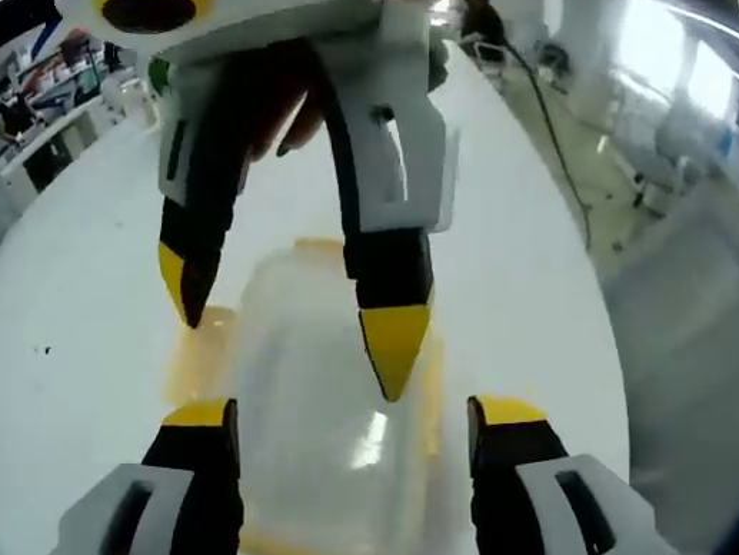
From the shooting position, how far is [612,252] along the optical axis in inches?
53.61

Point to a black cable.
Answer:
(551, 129)

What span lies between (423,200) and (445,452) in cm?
17.0

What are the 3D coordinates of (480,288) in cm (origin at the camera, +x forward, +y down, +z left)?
(25.5, 1.0, -9.8)

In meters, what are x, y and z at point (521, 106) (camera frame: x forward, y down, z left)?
(2.523, -1.743, -1.621)

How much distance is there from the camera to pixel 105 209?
347 millimetres

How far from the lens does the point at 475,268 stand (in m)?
0.27

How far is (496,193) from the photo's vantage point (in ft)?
1.11

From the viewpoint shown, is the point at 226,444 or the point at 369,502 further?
the point at 369,502

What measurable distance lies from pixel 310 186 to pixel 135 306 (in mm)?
244

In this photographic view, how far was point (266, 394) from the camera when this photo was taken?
198 millimetres

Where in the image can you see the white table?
(72, 345)

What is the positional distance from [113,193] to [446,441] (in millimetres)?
588

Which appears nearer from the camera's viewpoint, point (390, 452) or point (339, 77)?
point (339, 77)

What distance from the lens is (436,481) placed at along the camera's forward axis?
0.16 metres

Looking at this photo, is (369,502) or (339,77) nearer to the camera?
(339,77)

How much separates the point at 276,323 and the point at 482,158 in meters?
0.35

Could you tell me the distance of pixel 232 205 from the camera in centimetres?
10.9

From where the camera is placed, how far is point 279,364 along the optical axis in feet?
0.70
